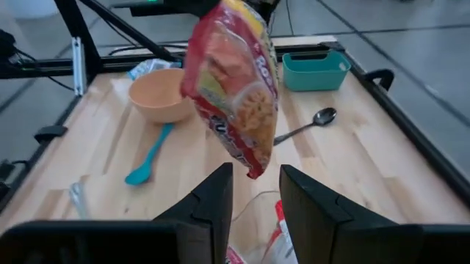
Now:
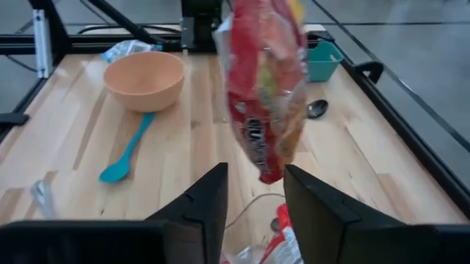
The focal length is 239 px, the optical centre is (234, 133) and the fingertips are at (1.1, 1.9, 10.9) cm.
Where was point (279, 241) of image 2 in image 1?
[277, 234]
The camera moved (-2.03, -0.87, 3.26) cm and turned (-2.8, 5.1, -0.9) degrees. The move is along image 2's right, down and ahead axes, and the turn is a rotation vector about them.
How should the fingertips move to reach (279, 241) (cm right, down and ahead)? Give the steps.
In image 1: (277, 234)
Lens distortion: small
Without the rotation = (277, 234) rotated by (2.8, -5.1, 0.9) degrees = (253, 220)
Parallax in x = 253 - 279 = -26 px
Pixels from centre = 253 - 234 = 19 px
Depth = (focal length × move right - pixels from centre × move ahead) / parallax = (239 × (-2.03) - 19 × 3.26) / (-26) = (-485.17 - 61.94) / (-26) = -547.11 / (-26) = 21.0 cm
Right of the camera = (x - centre x) × depth / focal length = (279 - 234) × 21.0 / 239 = 4.0 cm
Down from the camera = (y - centre y) × depth / focal length = (241 - 133) × 21.0 / 239 = 9.5 cm
From the fingertips = (right, down, depth) - fingertips = (4.0, 9.5, 21.0) - (1.1, 1.9, 10.9) = (2.9, 7.6, 10.1) cm
If I closed now, would that point be between the fingertips? no
